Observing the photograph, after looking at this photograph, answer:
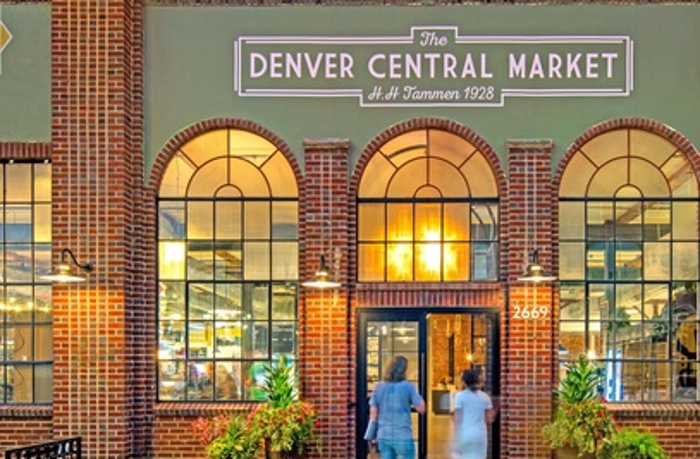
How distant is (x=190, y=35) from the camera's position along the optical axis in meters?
12.6

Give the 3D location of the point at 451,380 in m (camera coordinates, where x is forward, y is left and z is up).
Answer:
(12.23, -1.34, -1.98)

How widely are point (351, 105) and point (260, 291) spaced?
2.77 meters

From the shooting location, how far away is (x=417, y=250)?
1237cm

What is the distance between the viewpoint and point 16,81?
1267 cm

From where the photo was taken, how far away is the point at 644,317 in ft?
39.9

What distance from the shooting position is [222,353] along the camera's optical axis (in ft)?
41.6

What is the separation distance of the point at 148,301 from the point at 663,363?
6875mm

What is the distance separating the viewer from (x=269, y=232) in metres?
12.6

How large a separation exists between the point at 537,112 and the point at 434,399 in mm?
4036

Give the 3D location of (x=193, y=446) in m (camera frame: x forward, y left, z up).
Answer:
(12.45, 2.01, -2.81)

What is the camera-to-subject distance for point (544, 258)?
12.0 meters

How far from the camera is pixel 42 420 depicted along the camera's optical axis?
1255 centimetres

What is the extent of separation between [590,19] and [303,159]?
428cm

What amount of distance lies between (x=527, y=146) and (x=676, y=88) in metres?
2.19

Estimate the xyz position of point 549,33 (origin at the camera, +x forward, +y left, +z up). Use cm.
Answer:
(1215, -267, 263)

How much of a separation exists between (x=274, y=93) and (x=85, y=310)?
3.71 meters

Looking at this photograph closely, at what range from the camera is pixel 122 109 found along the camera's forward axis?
40.4ft
